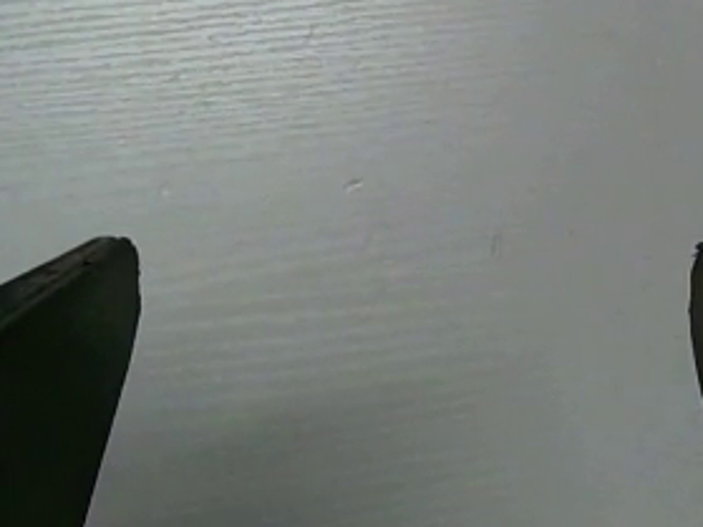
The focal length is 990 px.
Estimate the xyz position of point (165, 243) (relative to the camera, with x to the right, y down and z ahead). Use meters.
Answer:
(-0.052, -0.006, 0.286)

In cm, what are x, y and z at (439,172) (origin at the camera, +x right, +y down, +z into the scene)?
(2.7, -2.8, 30.1)

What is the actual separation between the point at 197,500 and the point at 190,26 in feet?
0.44

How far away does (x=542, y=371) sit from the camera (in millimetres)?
311

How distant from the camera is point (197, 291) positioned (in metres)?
0.29

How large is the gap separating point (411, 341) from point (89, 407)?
0.564 ft

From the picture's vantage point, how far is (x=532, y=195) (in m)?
0.31

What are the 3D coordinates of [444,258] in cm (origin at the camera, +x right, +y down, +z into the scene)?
(2.9, -0.2, 30.3)

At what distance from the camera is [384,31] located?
296 mm

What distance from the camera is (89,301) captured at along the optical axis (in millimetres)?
137

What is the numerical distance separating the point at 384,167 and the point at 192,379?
8.2 cm

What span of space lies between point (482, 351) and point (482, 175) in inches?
2.13

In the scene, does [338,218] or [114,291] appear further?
[338,218]

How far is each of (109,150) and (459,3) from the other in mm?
113

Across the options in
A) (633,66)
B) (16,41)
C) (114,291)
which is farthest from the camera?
(633,66)

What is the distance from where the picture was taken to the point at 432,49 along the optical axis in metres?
0.30

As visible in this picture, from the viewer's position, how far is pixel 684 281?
0.32 metres

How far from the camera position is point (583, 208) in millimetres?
312

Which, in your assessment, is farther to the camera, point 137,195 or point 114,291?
point 137,195

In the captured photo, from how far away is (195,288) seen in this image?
28.8 centimetres

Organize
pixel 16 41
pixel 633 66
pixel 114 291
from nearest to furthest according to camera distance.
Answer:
1. pixel 114 291
2. pixel 16 41
3. pixel 633 66
